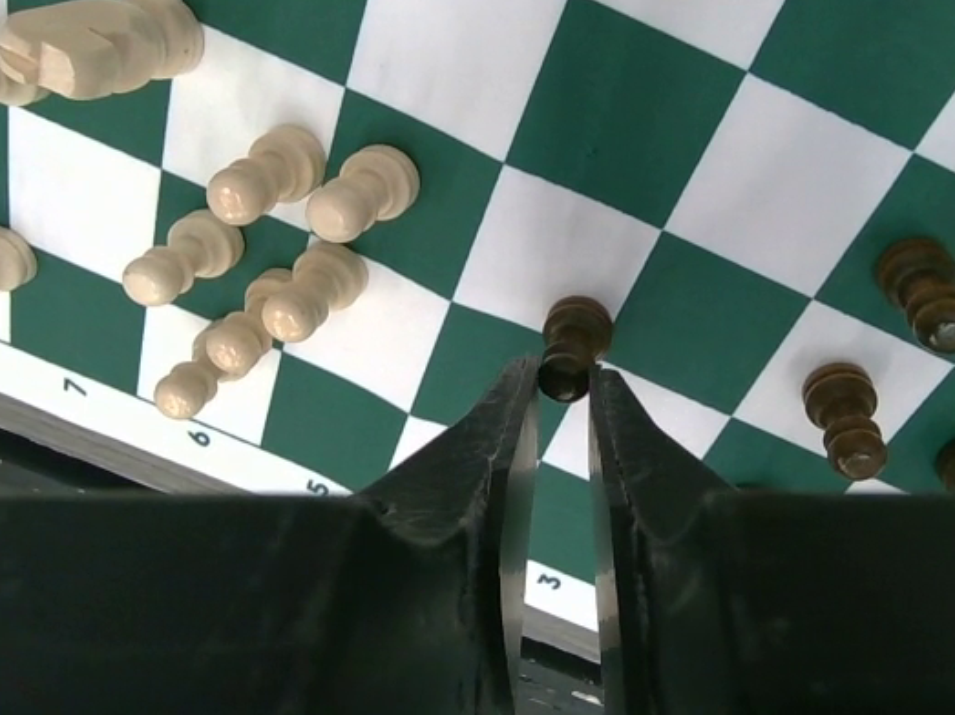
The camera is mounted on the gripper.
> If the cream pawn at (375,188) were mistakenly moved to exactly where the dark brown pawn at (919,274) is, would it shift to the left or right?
right
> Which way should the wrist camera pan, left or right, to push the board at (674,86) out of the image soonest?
left
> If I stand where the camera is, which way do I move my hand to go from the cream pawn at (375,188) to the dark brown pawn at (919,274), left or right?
right
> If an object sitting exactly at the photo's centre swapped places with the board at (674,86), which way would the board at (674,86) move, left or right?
left
